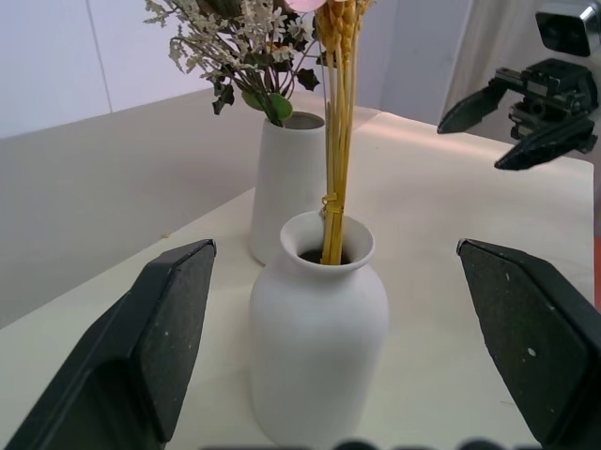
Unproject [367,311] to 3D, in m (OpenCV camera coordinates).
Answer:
(0.031, 0.040, 0.174)

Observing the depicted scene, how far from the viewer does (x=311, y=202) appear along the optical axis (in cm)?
31.8

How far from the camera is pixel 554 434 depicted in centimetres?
6.6

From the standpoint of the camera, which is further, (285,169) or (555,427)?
(285,169)

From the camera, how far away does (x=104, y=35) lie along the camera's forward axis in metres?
0.609

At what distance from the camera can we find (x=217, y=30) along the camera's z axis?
0.249 m

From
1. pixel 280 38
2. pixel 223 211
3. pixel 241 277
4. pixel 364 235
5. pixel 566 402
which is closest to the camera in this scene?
pixel 566 402

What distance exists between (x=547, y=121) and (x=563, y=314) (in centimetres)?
29.7

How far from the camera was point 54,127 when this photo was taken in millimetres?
593

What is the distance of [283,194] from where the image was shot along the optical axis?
0.307m

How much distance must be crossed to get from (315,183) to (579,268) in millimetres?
296

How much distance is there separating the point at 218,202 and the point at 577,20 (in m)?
0.363

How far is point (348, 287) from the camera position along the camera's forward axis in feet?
0.551

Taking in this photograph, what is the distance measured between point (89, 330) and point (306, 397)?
0.146 m

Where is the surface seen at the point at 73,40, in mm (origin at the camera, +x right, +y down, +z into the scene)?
(-357, -291, 571)

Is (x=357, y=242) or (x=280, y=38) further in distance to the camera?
(x=280, y=38)

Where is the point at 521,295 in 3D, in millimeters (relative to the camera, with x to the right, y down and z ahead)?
(44, 14, 74)

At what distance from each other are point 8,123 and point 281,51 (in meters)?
0.507

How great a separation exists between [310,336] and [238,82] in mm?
196

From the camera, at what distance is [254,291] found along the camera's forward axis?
0.192 meters

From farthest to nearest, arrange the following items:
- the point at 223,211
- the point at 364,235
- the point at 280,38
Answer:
the point at 223,211 → the point at 280,38 → the point at 364,235

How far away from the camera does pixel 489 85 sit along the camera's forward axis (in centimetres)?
31.7

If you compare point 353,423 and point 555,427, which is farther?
point 353,423
